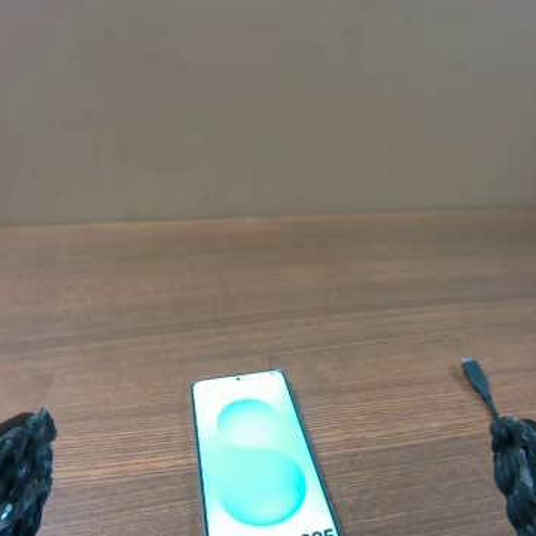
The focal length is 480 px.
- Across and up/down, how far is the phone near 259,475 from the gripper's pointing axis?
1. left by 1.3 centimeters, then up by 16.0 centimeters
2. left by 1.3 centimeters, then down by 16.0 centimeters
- 2. left by 1.3 centimeters, then down by 16.0 centimeters
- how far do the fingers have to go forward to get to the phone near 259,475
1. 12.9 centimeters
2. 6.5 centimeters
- 1. 12.9 centimeters
